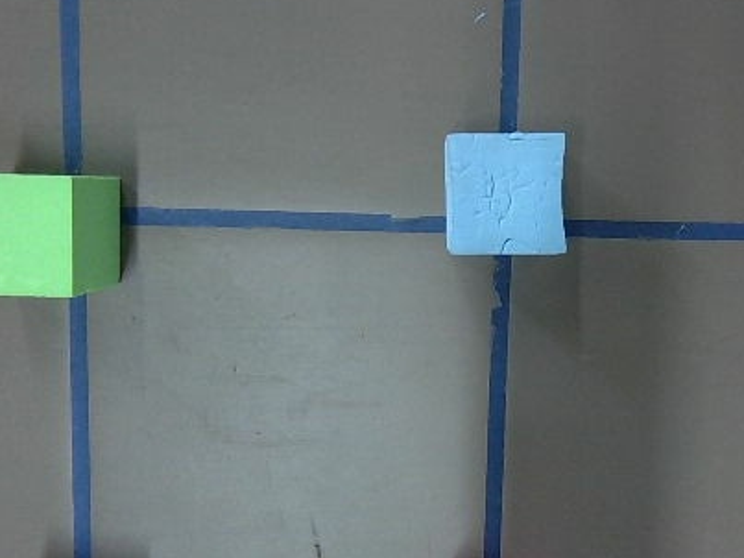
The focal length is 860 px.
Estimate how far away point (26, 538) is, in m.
0.50
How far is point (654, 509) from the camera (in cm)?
49.8
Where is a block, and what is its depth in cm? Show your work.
Position in the image: (28, 233)
Edge pixels: (32, 294), (35, 176)
Size in pixels = sqrt((35 - 32)^2 + (294 - 176)^2) = 118 px
Actual size ≈ 5.8 cm
Depth = focal length * actual size / size in pixels = 860 * 5.8 / 118 = 42.3 cm
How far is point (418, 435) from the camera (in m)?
0.49
